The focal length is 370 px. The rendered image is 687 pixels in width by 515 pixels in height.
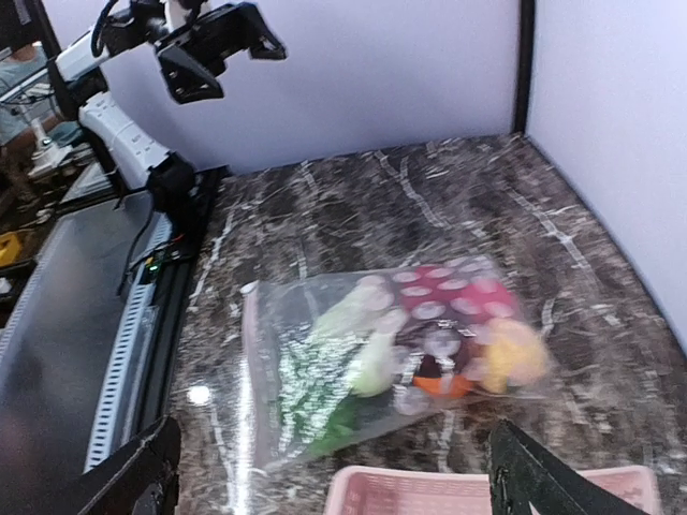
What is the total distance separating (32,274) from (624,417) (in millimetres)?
1150

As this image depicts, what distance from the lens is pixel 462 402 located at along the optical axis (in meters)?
0.371

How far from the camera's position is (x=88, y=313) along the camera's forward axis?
1.859 feet

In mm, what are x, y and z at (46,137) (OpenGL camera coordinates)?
(-1096, 461, -1059)

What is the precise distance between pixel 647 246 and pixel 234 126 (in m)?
0.830

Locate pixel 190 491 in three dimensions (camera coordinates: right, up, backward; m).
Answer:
(-0.165, -0.269, -0.344)

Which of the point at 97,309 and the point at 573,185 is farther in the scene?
the point at 573,185

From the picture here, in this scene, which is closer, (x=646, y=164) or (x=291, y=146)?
(x=646, y=164)

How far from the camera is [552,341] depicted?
403mm

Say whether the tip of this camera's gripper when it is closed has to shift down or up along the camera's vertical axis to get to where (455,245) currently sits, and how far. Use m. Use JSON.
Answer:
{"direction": "up", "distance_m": 0.072}

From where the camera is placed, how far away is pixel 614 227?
51.4cm

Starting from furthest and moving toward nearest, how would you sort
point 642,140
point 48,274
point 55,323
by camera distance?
point 48,274 → point 55,323 → point 642,140

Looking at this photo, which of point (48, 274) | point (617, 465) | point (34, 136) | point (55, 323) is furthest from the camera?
point (34, 136)

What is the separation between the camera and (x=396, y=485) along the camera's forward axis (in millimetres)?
300

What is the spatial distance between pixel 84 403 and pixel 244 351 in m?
0.276

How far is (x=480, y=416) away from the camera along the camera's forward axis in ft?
1.186

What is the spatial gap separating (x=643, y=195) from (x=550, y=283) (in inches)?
8.76

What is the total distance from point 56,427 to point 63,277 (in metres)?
0.369

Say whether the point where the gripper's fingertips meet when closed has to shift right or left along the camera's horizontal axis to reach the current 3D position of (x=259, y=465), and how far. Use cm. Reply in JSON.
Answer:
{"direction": "left", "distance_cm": 8.3}

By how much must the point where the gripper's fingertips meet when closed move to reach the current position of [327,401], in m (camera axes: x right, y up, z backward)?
(-0.006, -0.093, -0.259)

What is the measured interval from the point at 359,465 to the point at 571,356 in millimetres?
289

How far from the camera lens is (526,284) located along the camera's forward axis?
0.470 metres

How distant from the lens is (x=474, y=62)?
682 mm

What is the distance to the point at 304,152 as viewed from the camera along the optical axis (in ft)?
2.680

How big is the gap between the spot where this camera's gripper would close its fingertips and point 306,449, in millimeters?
321

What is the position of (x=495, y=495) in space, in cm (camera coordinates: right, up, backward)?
(4.7, -6.8, -8.4)
